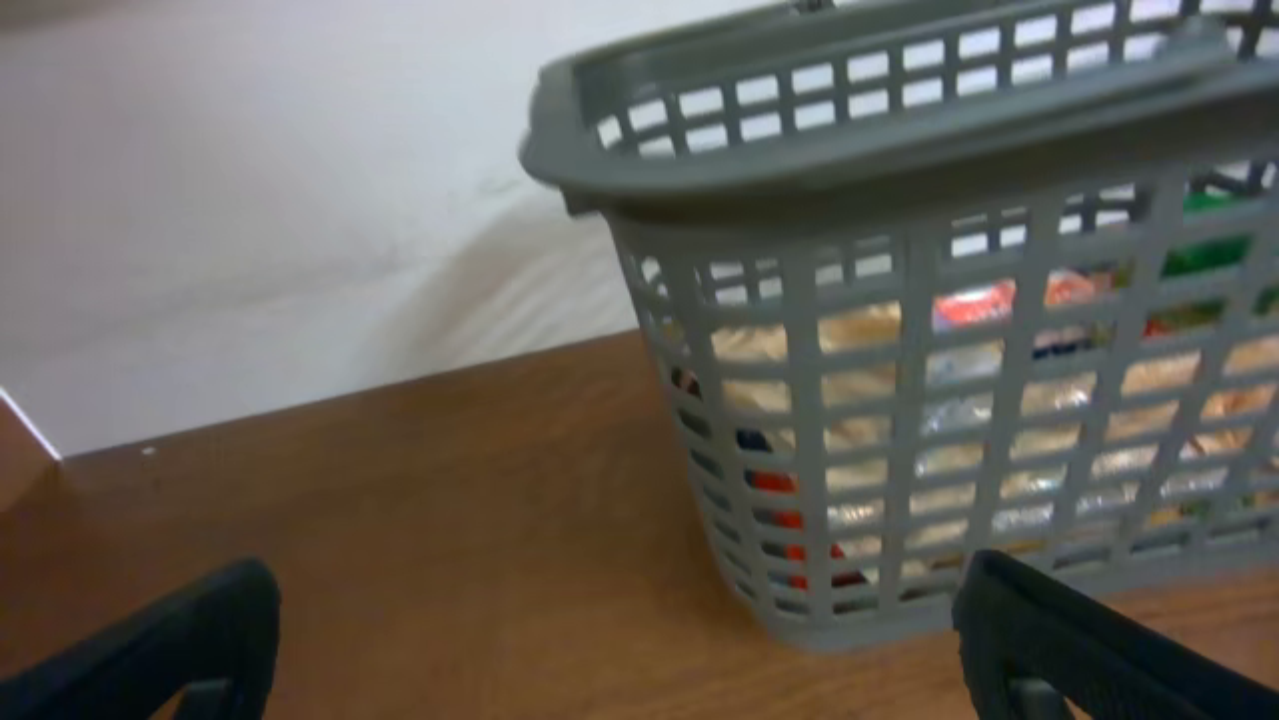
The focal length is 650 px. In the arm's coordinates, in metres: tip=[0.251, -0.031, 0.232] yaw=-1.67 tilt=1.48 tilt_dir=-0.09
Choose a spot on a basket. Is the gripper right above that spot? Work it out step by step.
Basket: pixel (934, 201)
Going straight down, the gripper lands: below the image
Error right in the image ~ 0.077 m
Error up in the image ~ 0.095 m
Image right, in the arm's axes = (cos(yaw), sin(yaw)) = (cos(-1.67), sin(-1.67)) = (-0.099, -0.995)
Image up, in the arm's axes = (-sin(yaw), cos(yaw)) = (0.995, -0.099)
Move = error right * image right + error up * image up = 0.077 * (-0.099, -0.995) + 0.095 * (0.995, -0.099) = (0.087, -0.086) m
Target = tip + move = (0.251, -0.031) + (0.087, -0.086) = (0.338, -0.117) m
Length of the move = sqrt(0.087**2 + (-0.086)**2) = 0.122 m
Lined up (within 0.02 m)? 0.122 >= 0.02, so no
